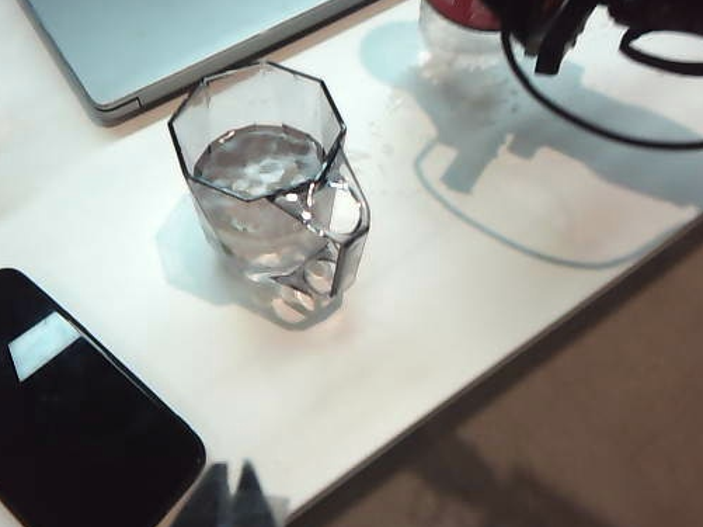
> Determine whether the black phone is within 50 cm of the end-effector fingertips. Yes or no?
Yes
